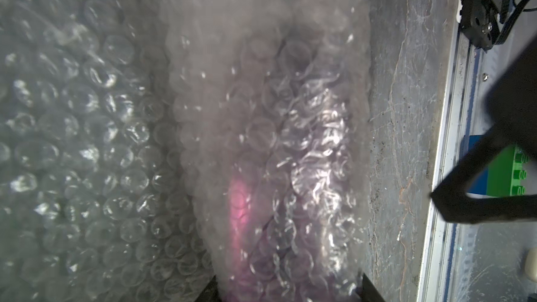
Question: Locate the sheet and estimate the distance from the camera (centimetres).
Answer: [79, 154], 7.3 cm

